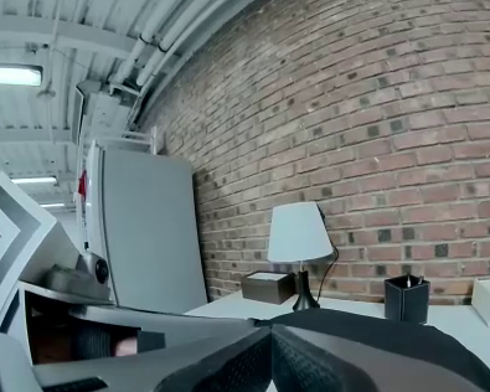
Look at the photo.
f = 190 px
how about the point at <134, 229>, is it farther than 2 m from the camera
No.

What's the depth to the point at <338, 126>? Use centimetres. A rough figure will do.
It's roughly 64 cm from the lens.

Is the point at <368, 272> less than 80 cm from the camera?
Yes.

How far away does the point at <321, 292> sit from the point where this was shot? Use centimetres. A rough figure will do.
63 cm or so.

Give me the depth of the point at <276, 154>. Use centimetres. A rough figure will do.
Somewhere near 83 cm.

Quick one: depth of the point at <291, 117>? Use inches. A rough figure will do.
Depth: 31 in.

